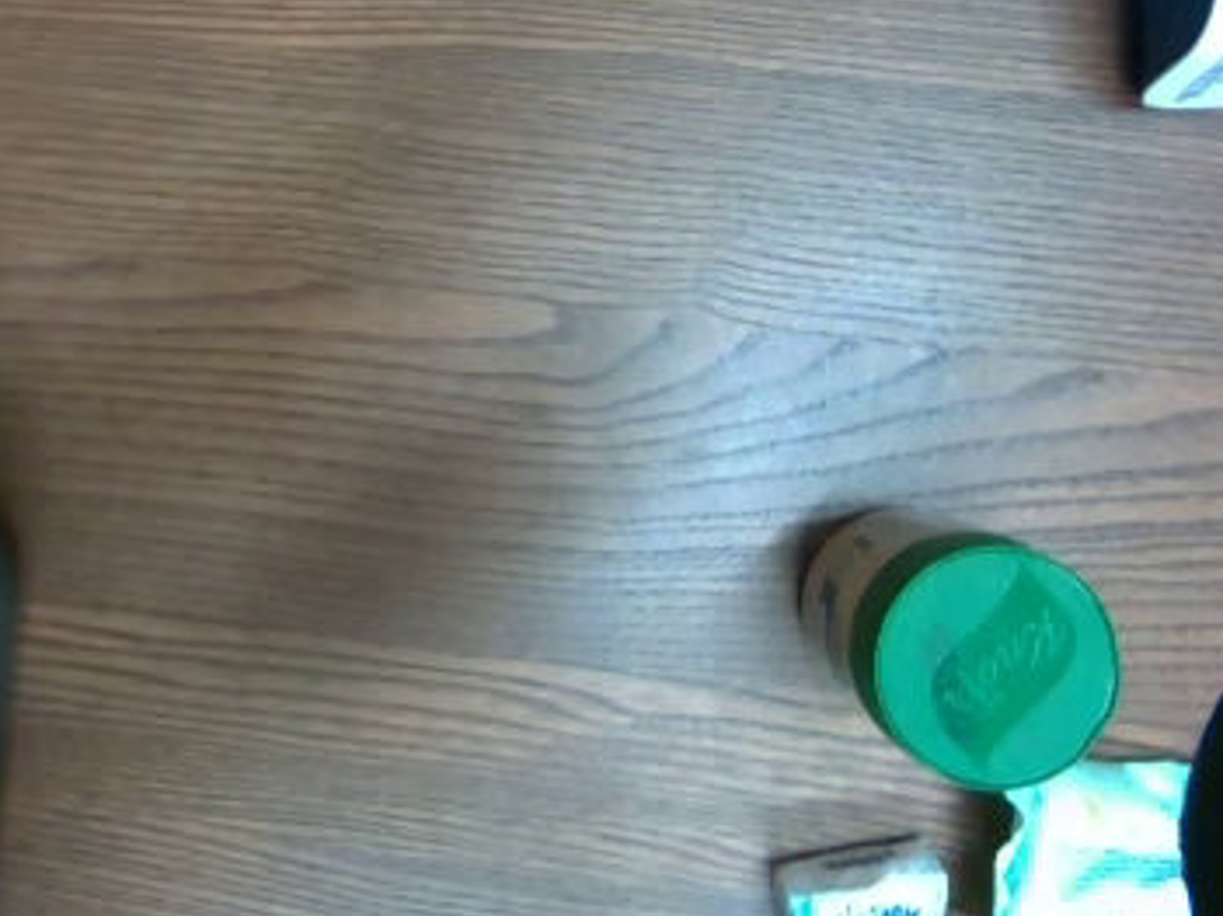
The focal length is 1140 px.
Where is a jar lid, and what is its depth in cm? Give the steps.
Location: (991, 656)
Edge pixels: (899, 591), (1093, 740)
Span in the image = sqrt((1093 - 899)**2 + (740 - 591)**2) = 245 px
Physical span ~ 6.4 cm
Depth = focal length * physical span / span in the image = 1140 * 6.4 / 245 = 29.8 cm
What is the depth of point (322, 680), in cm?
38.8
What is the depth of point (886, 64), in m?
0.385
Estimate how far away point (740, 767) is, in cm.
38.3
